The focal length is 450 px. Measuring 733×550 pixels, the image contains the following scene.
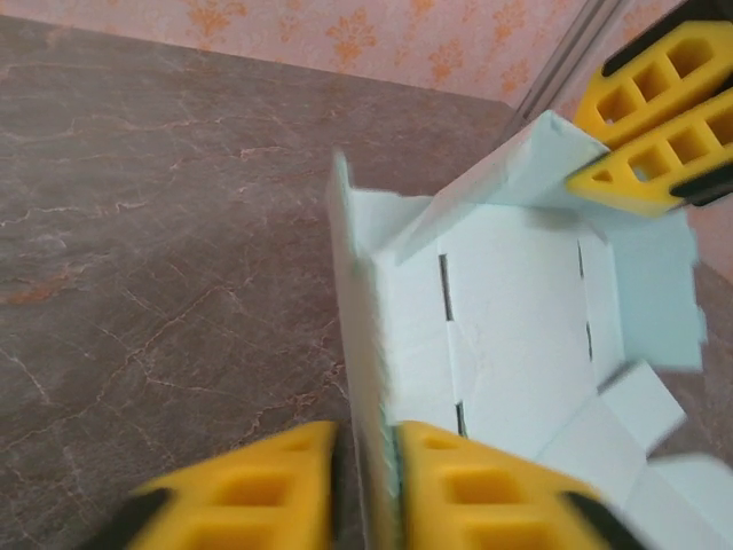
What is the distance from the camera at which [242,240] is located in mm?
232

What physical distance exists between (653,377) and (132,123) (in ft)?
1.097

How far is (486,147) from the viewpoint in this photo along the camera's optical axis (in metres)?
0.482

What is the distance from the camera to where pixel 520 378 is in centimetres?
16.3

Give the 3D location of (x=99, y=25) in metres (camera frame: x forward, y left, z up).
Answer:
(0.333, 0.196, 0.187)

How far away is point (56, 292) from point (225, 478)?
0.469ft

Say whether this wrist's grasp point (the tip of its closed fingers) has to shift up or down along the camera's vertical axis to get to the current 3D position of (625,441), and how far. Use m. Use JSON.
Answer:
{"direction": "down", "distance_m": 0.045}

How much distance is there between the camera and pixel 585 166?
16.3 centimetres

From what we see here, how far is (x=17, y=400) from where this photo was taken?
0.140m

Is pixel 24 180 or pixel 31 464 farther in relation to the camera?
pixel 24 180

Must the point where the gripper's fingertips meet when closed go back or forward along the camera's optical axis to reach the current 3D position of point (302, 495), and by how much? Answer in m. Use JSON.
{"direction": "back", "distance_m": 0.031}

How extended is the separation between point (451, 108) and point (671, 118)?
1.355ft

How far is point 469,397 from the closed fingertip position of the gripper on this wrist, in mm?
54

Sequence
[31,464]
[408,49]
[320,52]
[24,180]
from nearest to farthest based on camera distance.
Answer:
[31,464], [24,180], [320,52], [408,49]

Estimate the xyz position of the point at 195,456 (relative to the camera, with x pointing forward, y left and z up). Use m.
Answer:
(0.149, 0.055, -0.060)

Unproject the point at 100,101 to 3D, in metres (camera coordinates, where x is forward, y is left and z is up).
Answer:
(0.270, 0.158, 0.106)

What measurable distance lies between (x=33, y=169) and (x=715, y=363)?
1.490ft

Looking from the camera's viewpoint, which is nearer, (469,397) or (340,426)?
(469,397)

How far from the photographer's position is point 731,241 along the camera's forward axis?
1.675 ft

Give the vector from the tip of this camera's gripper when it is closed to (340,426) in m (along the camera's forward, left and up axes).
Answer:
(0.084, 0.009, -0.025)

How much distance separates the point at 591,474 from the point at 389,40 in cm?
45.0

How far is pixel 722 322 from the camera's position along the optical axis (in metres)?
0.395

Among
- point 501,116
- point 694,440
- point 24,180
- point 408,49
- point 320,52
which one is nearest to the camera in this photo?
point 24,180

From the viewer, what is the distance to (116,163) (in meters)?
0.237

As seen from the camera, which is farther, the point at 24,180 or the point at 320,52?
the point at 320,52

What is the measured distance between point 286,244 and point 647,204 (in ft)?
0.542

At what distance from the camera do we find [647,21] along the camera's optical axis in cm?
55.8
